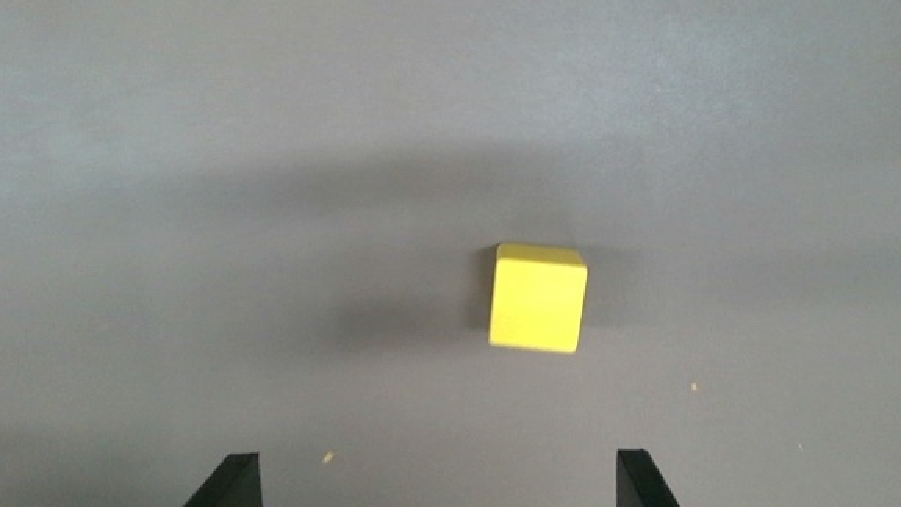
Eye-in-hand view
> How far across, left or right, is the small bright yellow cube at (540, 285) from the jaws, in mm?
Around 45 mm right.
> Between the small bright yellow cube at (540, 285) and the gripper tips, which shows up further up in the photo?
In the photo, the small bright yellow cube at (540, 285) appears further up.
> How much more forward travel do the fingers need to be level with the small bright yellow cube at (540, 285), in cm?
About 17 cm, forward only.
